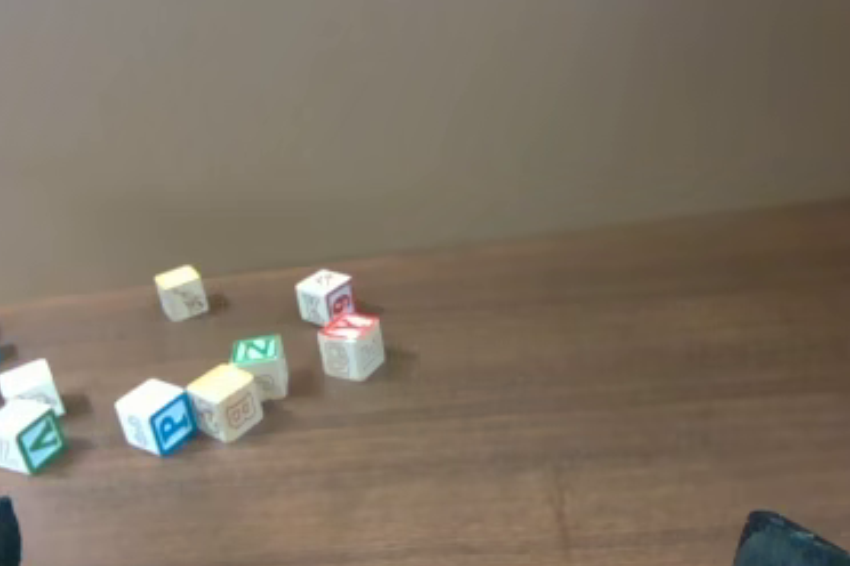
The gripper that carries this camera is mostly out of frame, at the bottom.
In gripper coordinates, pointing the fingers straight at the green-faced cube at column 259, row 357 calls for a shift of 7.4 cm to the left and 16.3 cm down.
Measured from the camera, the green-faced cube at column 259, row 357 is 45.4 cm away.
